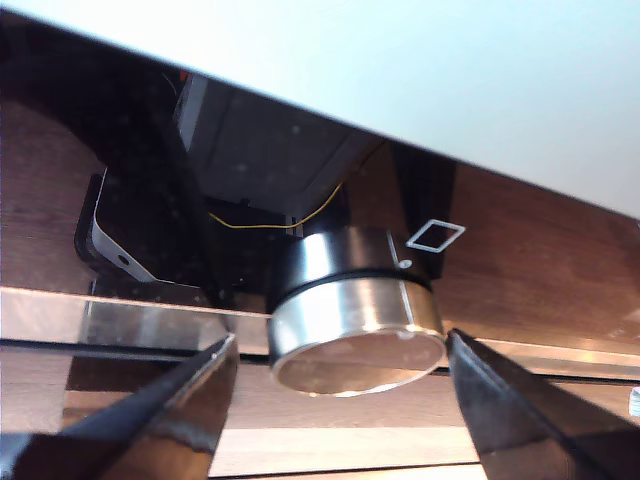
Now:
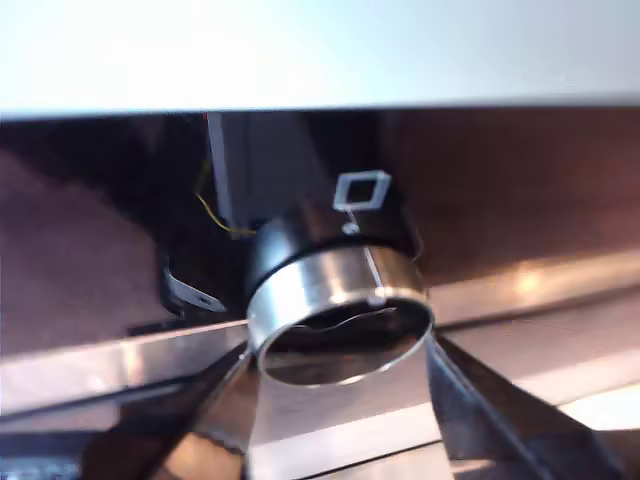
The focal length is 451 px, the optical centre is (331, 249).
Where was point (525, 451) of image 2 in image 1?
on the gripper
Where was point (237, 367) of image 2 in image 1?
on the gripper
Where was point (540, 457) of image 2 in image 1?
on the gripper
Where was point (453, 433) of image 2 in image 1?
on the gripper
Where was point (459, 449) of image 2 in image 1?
on the gripper
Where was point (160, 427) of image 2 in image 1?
on the gripper
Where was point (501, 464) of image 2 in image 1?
on the gripper
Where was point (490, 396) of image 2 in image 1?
on the gripper
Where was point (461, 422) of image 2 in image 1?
on the gripper
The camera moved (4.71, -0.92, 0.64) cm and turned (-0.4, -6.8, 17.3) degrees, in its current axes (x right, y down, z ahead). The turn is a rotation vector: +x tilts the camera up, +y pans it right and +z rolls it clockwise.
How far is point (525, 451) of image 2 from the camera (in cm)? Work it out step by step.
Match in image 1: it moves with the camera, so can't triangulate
Depth by eye ≈ 7.4 cm
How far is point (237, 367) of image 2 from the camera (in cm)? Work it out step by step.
Match in image 1: it moves with the camera, so can't triangulate
Depth by eye ≈ 10.7 cm
